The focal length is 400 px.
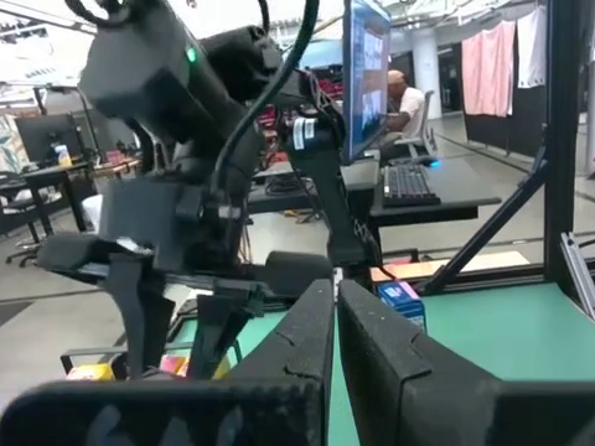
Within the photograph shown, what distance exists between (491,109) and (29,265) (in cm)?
598.0

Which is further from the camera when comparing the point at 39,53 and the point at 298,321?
the point at 39,53

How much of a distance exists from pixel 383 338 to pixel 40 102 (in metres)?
5.97

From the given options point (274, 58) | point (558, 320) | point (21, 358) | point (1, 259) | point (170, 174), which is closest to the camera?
point (170, 174)

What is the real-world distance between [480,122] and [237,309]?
6.12 m

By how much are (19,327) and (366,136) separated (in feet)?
10.02

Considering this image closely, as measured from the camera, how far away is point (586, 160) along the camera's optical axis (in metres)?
3.86

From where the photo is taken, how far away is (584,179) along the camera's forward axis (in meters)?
3.93

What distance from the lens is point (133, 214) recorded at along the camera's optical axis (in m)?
0.20

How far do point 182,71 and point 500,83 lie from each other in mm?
5963

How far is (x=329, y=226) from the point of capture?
2.254 ft

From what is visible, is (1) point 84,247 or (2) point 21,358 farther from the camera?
(2) point 21,358

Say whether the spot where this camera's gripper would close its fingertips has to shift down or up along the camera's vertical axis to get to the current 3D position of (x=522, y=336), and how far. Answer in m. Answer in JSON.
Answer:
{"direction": "down", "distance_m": 0.154}

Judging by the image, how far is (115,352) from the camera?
429 mm

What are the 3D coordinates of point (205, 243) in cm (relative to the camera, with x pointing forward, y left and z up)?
(22.3, 5.1, -1.1)

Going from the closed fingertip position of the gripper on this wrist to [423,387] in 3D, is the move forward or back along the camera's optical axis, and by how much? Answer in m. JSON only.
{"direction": "back", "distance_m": 0.055}

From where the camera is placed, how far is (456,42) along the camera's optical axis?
5.15 m

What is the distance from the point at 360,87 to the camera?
1083 mm

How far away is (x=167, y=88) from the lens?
20.8 cm

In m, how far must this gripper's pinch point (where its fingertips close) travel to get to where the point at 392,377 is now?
0.05

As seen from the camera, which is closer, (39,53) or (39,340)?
(39,340)

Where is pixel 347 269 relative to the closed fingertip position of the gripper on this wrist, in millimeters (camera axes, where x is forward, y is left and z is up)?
(665, -86, -70)

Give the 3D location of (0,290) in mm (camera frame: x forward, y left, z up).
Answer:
(3702, 2767, -630)

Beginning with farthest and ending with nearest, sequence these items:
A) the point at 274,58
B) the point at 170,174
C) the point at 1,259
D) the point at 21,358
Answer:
the point at 1,259 → the point at 21,358 → the point at 274,58 → the point at 170,174

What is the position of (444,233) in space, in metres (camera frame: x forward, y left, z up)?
(3.176, -1.164, -0.084)

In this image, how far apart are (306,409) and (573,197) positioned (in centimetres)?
79.7

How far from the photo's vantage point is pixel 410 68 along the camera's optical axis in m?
4.92
